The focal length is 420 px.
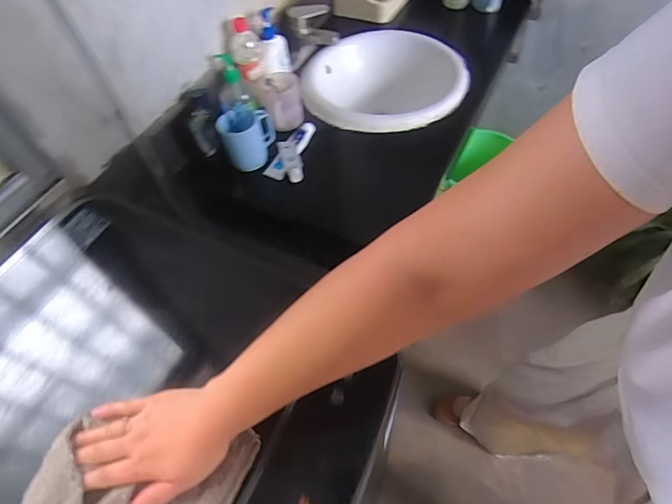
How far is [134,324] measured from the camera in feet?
4.29

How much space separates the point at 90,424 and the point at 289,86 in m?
0.77

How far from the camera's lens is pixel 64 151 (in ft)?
2.35

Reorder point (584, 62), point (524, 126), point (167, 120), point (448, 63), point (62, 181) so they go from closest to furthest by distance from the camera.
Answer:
point (62, 181) < point (167, 120) < point (448, 63) < point (584, 62) < point (524, 126)

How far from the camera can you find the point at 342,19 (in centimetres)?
122.9

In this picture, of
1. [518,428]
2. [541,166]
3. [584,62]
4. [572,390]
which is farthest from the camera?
[584,62]

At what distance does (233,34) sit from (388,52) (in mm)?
448

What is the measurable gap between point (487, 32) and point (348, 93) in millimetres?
464

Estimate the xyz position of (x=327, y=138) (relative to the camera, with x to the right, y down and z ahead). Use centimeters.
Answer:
(-1.9, -25.5, 95.9)

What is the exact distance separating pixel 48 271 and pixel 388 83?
3.216ft

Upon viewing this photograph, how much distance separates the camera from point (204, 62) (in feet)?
3.07

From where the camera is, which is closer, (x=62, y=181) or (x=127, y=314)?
(x=62, y=181)

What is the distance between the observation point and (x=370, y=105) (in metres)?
1.23

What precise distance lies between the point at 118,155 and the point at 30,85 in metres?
0.20

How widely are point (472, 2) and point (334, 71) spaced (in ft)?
1.45

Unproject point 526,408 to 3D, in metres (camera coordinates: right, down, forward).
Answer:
(0.361, 0.298, 0.803)

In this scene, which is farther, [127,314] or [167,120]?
[127,314]

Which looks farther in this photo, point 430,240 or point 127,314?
point 127,314

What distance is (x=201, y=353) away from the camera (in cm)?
139.3

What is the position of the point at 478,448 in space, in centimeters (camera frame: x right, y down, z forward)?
(41.1, 56.8, 121.6)

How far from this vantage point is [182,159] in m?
0.96

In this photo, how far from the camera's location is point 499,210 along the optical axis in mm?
273

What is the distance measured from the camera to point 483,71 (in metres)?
1.37
